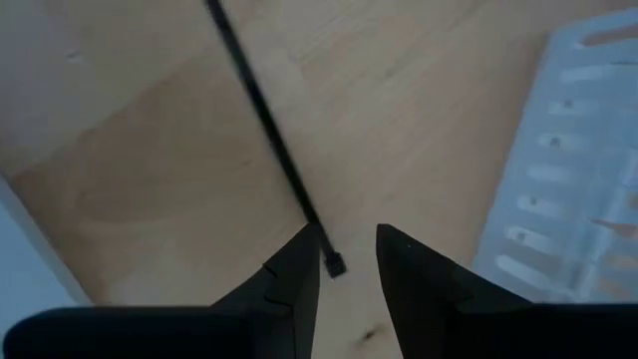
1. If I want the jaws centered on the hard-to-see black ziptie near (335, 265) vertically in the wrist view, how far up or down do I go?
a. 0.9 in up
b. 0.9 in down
b.
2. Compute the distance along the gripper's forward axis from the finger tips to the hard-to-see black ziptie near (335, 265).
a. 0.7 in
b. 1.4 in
a.
